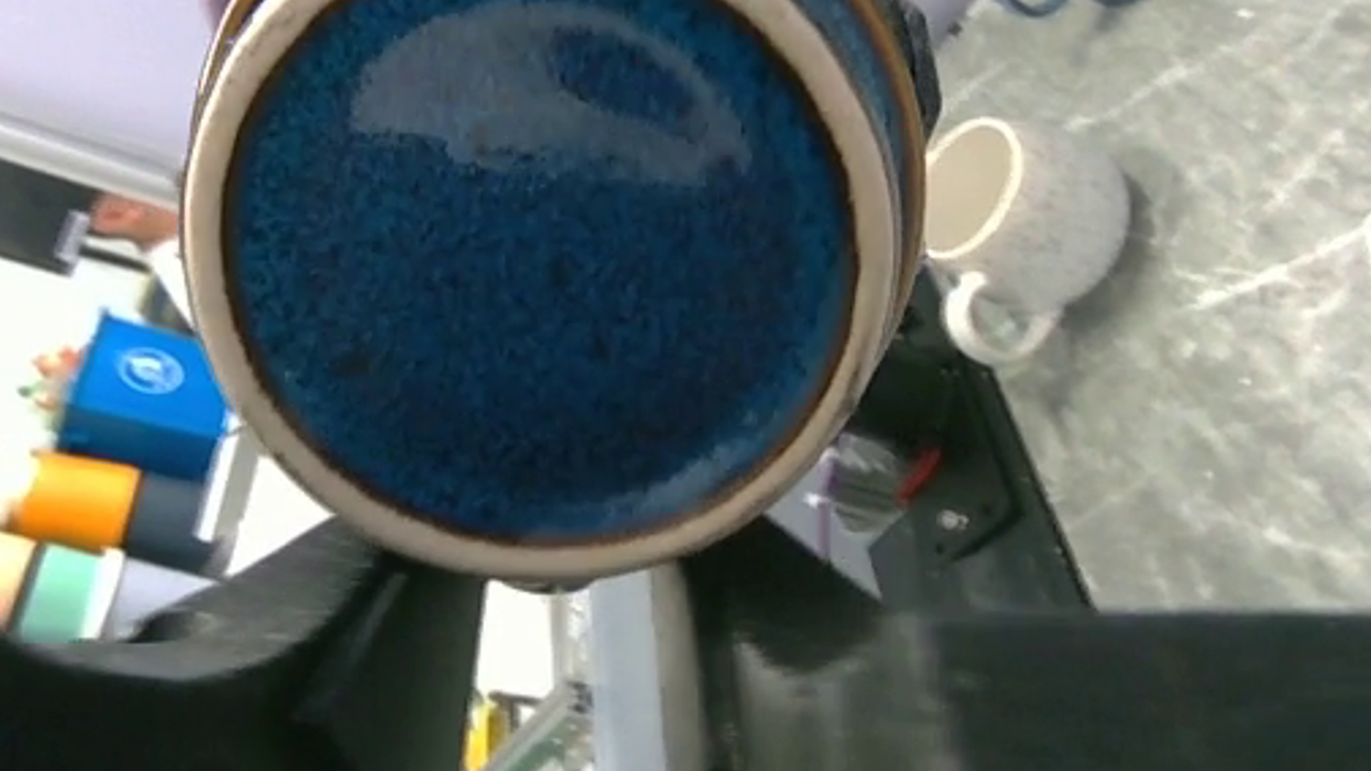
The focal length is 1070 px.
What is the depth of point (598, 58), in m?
0.078
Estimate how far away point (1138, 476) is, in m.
0.503
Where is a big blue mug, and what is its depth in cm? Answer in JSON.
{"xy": [555, 166], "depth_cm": 8.1}
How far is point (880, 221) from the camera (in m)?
0.081
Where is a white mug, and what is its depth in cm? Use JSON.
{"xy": [1027, 202], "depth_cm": 51.3}
